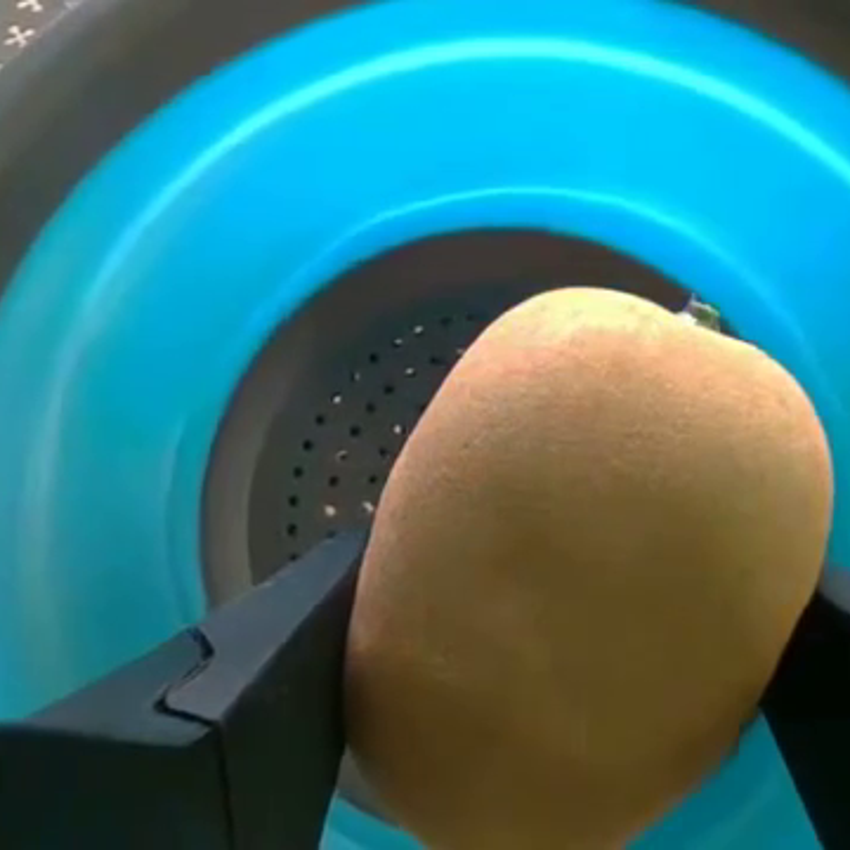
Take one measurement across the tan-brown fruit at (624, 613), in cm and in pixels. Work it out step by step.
Physical size ≈ 4.4 cm
Endpoints: (383, 495), (767, 683)
Size in pixels = sqrt((767 - 383)^2 + (683 - 495)^2) = 428 px
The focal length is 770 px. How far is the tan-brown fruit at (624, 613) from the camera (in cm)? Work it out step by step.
Distance from the camera = focal length * physical size / size in pixels = 770 * 4.4 / 428 = 7.9 cm
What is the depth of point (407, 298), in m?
0.179
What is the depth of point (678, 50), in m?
0.141
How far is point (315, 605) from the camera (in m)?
0.079
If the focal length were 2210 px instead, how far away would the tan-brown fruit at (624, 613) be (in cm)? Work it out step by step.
Distance from the camera = focal length * physical size / size in pixels = 2210 * 4.4 / 428 = 22.7 cm
